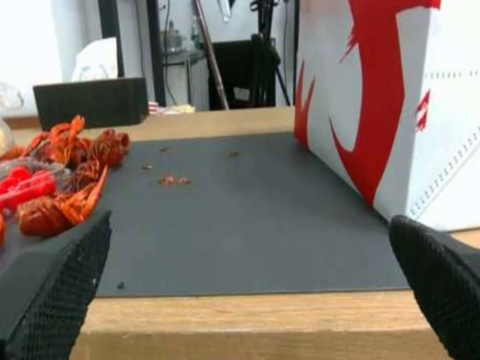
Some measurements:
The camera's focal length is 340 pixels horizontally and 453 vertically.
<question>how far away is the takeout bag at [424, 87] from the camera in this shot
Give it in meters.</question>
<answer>Approx. 0.249 meters.</answer>
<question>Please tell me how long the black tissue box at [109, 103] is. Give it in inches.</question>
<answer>Approx. 9.6 inches.</answer>
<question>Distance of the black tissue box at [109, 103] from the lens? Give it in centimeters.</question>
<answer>Approx. 75.6 centimeters.</answer>
